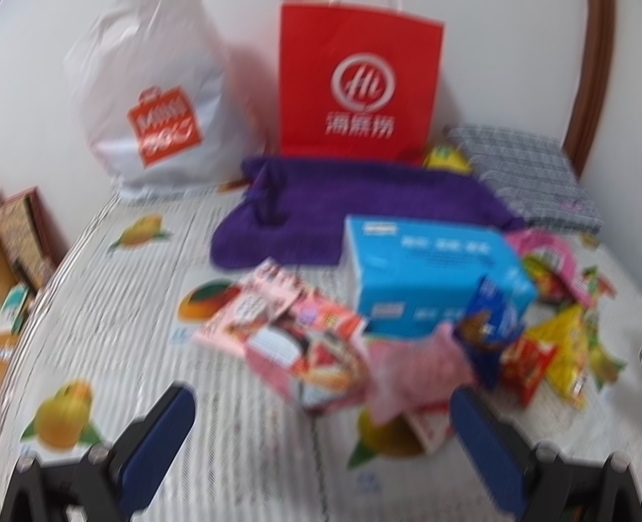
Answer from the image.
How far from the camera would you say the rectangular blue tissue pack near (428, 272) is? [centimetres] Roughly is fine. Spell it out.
Twenty centimetres.
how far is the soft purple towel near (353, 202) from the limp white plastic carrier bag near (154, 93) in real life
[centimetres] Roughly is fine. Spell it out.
Thirty centimetres.
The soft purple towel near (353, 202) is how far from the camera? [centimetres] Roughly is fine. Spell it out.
Thirty-nine centimetres.
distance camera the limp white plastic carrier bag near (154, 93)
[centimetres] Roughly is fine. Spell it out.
Thirty centimetres.
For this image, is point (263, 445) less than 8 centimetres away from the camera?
No.
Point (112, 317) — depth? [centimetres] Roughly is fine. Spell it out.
Twenty-three centimetres.
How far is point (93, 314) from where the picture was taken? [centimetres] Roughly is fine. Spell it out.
Twenty-three centimetres.
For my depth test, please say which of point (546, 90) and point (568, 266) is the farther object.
Point (546, 90).
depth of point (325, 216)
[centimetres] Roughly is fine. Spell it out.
Thirty-six centimetres.
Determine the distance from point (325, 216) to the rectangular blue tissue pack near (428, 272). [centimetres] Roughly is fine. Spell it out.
Eighteen centimetres.
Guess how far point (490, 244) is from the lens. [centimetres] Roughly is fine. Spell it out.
Twenty-four centimetres.
